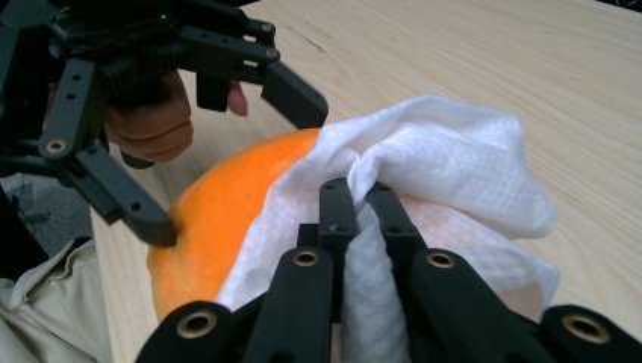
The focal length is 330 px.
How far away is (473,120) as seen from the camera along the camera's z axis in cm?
11.3

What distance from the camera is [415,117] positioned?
0.105m

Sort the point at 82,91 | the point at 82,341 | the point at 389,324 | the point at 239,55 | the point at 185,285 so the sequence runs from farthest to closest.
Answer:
the point at 82,341 → the point at 239,55 → the point at 82,91 → the point at 185,285 → the point at 389,324

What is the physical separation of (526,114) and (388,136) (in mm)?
236

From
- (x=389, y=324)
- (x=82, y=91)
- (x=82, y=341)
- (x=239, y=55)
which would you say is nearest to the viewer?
(x=389, y=324)

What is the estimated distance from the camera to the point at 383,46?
1.229 feet

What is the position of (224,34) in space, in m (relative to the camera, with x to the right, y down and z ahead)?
(-0.054, -0.083, 0.185)

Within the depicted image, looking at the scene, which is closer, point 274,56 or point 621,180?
point 274,56

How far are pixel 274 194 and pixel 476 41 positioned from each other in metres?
0.364

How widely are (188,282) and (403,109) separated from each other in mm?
84

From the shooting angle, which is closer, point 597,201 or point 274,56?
point 274,56

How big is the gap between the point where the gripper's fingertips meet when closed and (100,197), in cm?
8.6

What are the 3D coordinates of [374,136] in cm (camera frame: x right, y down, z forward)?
(1.7, -1.4, 10.4)

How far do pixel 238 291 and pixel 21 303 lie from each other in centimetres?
29.3

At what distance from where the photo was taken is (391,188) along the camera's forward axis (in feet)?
0.319

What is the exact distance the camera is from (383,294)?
69mm

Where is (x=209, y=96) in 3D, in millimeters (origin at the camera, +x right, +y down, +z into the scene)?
(-64, -49, 190)

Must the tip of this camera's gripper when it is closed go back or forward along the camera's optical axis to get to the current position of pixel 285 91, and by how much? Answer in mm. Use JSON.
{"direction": "forward", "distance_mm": 64}

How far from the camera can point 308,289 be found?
0.060 metres

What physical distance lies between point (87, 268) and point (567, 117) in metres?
0.428

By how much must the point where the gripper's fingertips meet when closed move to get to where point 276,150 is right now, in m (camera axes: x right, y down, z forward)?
(-0.026, -0.019, 0.015)

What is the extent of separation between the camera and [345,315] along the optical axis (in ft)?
0.224

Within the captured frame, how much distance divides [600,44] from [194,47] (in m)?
0.407

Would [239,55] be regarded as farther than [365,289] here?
Yes

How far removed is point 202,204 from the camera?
0.119 meters

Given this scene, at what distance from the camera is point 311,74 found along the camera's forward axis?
0.345 metres

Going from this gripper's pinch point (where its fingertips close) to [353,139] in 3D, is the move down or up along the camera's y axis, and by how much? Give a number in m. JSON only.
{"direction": "up", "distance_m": 0.020}
